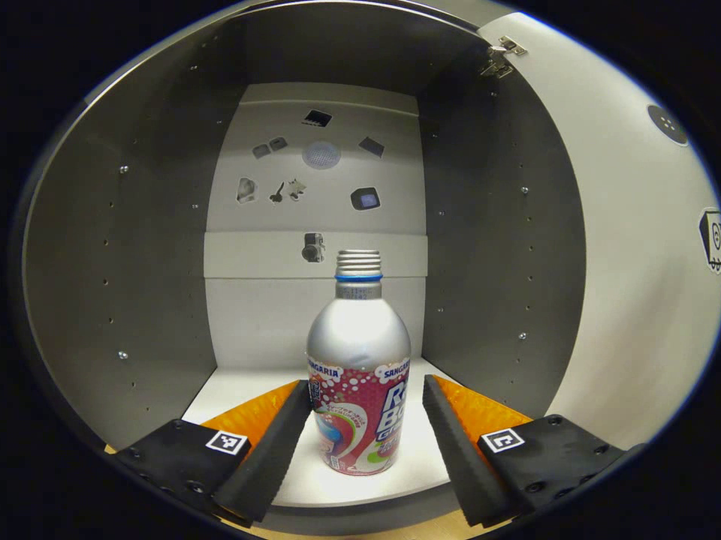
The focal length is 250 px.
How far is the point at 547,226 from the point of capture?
0.16m

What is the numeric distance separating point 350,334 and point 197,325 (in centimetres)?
26.7

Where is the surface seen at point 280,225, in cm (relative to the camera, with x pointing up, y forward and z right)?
(7.1, 31.8, -11.2)

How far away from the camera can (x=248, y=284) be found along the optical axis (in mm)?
312

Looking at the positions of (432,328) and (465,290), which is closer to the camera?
(465,290)

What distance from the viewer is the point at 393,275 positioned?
356 mm

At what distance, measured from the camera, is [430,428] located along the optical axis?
0.602ft

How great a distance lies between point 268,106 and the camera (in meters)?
0.30

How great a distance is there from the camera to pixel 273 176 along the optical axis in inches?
12.32

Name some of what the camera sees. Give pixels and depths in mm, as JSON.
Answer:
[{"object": "white cabinet shelf", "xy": [239, 387], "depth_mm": 260}, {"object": "back panel", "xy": [315, 196], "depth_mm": 328}]

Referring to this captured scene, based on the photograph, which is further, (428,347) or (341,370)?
(428,347)

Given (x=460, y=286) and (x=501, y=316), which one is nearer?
(x=501, y=316)

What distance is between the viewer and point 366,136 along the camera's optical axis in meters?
0.34

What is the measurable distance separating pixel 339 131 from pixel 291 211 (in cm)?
17.7

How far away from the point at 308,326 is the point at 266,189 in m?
0.23

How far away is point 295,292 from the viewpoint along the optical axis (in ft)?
1.07

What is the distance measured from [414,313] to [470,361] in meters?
0.13

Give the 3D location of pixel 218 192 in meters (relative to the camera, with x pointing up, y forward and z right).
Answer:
(0.133, 0.299, -0.215)
